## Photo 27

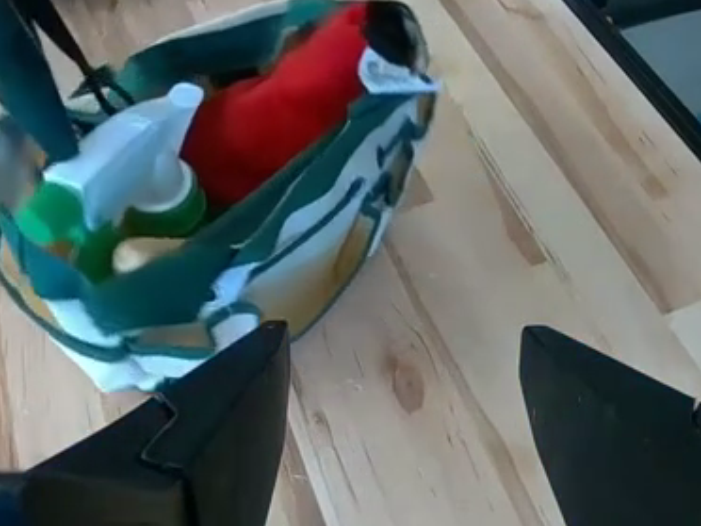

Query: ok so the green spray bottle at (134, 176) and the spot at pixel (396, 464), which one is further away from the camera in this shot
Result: spot at pixel (396, 464)
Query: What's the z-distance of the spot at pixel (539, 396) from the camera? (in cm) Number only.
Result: 9.7
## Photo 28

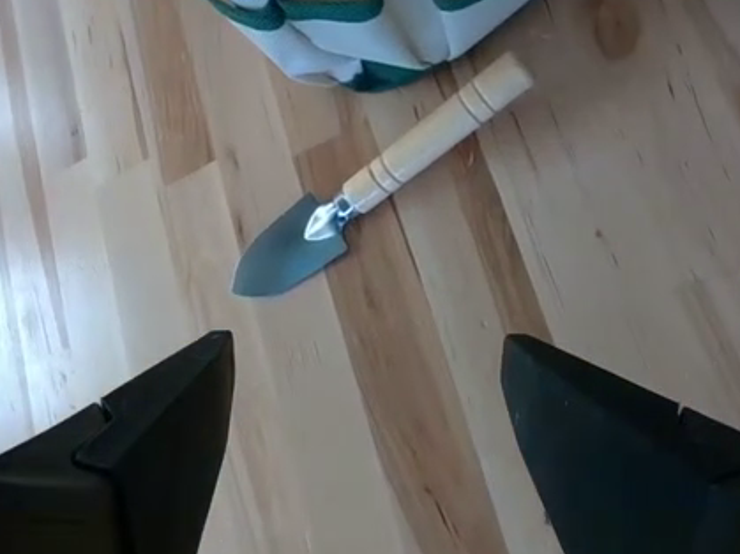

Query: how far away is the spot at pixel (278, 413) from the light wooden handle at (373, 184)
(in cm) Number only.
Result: 12.3
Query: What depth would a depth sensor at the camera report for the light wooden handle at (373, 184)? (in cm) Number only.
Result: 25.8
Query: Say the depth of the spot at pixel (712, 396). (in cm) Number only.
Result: 22.1
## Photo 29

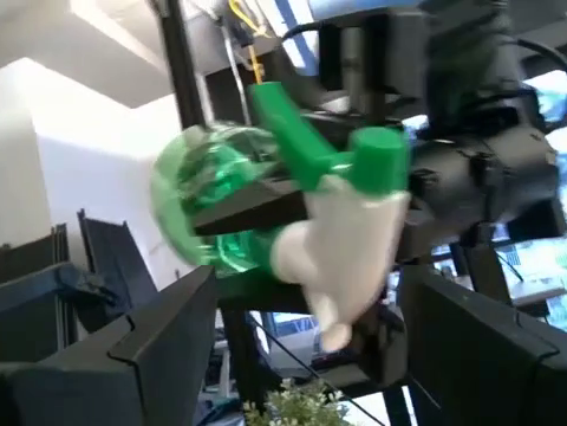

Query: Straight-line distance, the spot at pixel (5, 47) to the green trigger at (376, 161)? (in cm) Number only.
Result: 308.8
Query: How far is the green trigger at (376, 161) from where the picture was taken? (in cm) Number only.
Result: 10.3
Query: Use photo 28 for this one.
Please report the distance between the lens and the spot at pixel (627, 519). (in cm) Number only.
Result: 7.4
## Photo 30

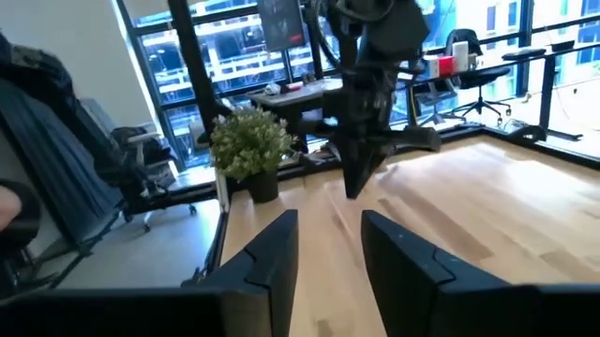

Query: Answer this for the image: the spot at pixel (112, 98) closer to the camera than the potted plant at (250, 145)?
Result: no
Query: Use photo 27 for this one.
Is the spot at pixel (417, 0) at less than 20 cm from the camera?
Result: no
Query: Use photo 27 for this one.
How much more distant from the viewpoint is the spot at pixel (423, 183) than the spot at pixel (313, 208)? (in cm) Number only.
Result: 18.1
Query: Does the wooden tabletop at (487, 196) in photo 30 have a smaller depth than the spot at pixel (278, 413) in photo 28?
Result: no
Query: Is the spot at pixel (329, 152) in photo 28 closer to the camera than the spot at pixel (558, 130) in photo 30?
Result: yes
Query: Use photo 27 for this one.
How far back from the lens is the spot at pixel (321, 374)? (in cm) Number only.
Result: 33.3
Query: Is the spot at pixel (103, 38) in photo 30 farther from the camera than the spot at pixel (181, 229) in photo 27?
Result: yes
